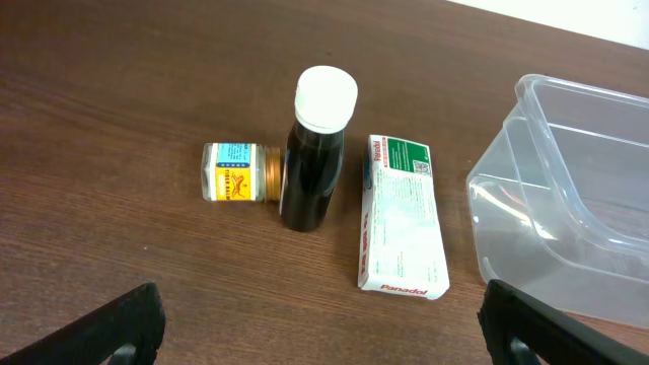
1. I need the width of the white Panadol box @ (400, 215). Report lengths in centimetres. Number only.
5.3
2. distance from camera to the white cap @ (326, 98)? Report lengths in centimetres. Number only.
15.9
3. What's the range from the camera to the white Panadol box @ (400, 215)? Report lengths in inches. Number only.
8.8
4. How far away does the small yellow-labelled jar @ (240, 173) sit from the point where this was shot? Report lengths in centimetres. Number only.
21.1
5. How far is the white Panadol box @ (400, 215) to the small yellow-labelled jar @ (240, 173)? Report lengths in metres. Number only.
0.109
